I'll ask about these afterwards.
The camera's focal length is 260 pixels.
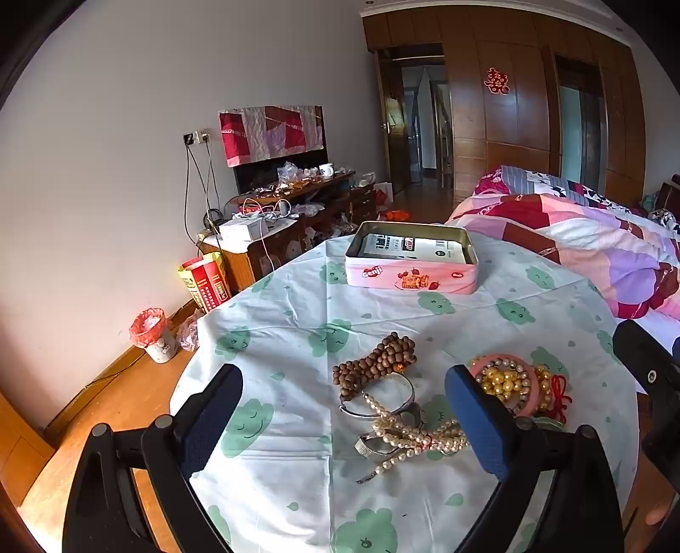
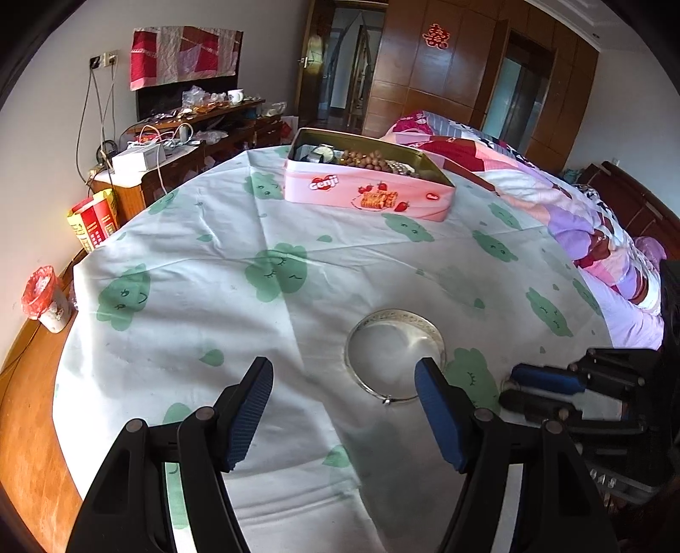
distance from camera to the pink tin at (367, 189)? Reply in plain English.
It's about 25.9 centimetres away.
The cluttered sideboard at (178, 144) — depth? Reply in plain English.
That's 87.8 centimetres.
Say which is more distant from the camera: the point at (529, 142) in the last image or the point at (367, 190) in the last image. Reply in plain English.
The farther one is the point at (529, 142) in the last image.
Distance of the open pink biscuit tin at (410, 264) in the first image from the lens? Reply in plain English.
It's roughly 34.7 centimetres from the lens.
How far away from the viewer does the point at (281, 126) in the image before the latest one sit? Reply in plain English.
The camera is 141.6 centimetres from the point at (281, 126) in the image before the latest one.
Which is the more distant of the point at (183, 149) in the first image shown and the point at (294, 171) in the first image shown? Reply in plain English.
The point at (294, 171) in the first image shown is the farther one.
